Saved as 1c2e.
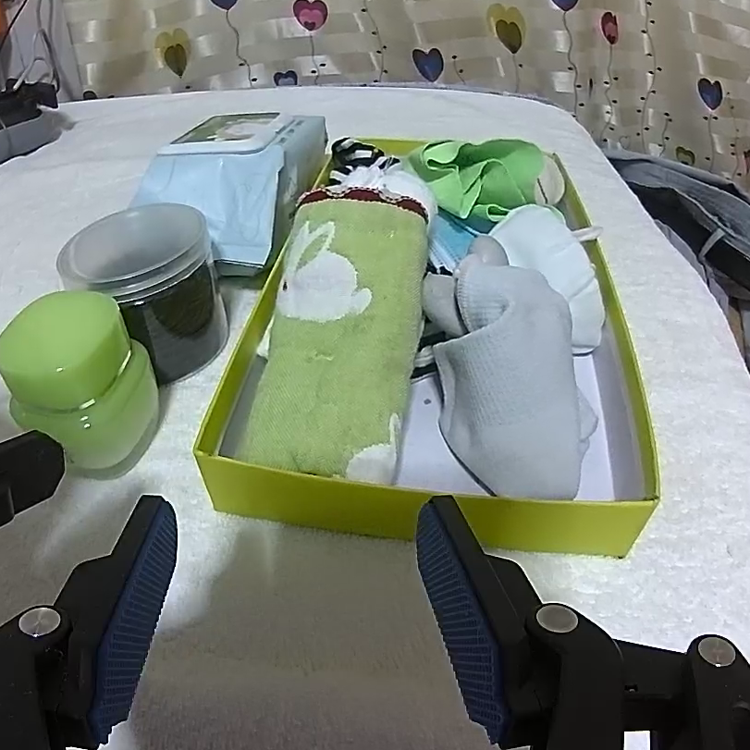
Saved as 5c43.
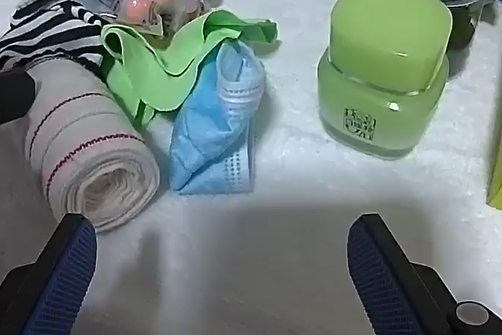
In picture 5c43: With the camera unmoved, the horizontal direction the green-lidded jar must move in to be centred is left.
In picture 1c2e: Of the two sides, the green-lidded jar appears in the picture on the left.
